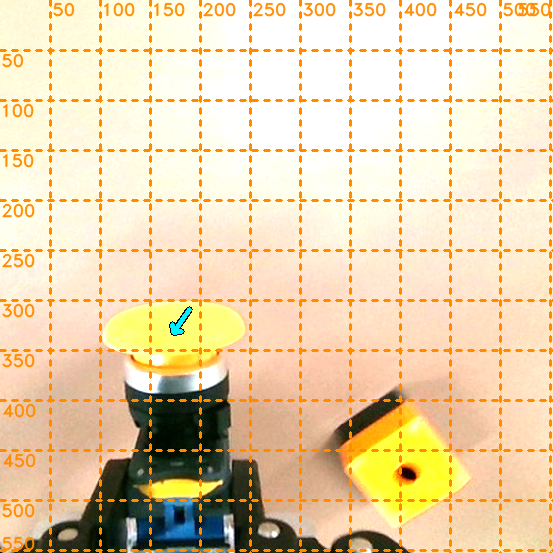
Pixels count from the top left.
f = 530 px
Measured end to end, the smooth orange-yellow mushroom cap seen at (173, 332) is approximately 3.8 cm.
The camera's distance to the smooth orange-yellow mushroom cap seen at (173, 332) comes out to 13.6 cm.
